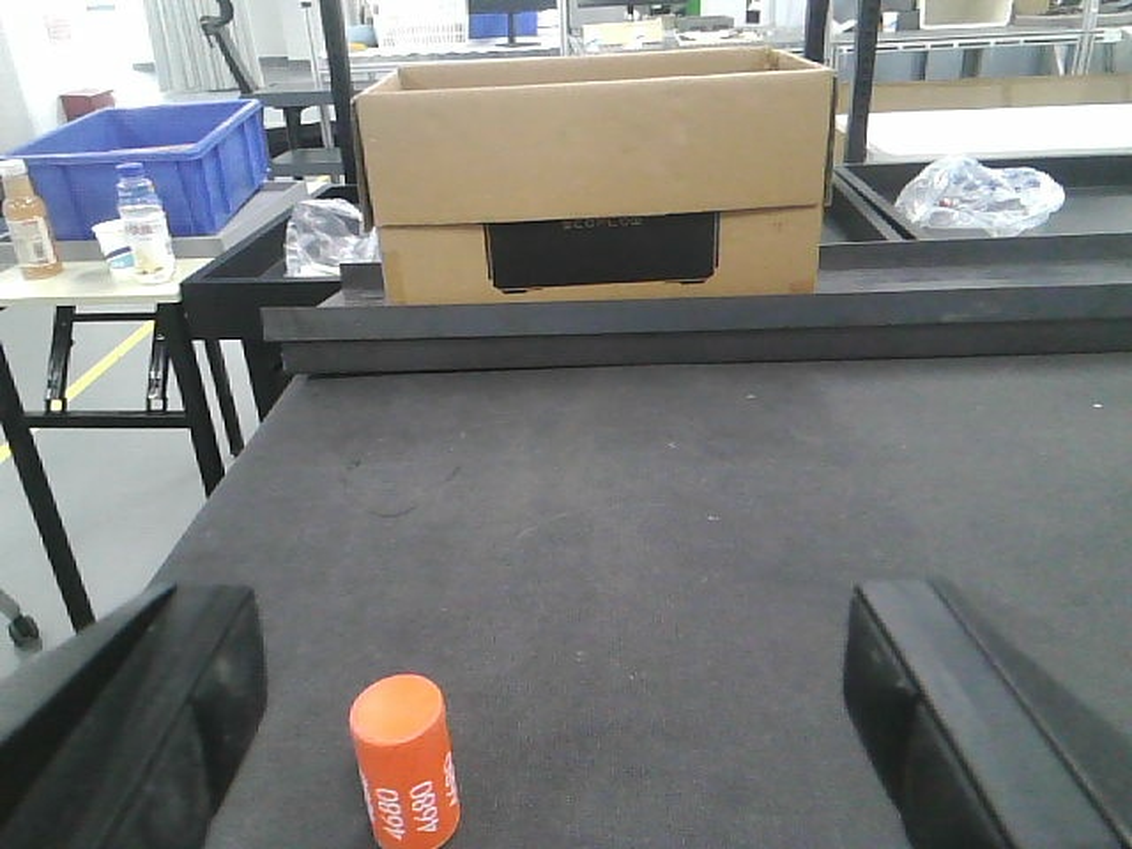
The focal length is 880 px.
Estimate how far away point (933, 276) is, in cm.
105.3
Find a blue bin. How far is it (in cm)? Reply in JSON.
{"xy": [202, 151], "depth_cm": 145.4}
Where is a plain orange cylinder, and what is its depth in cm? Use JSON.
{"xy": [398, 717], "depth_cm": 41.6}
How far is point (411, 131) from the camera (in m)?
0.833
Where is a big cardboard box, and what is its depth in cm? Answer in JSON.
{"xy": [630, 175], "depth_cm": 85.6}
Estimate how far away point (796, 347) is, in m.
0.908
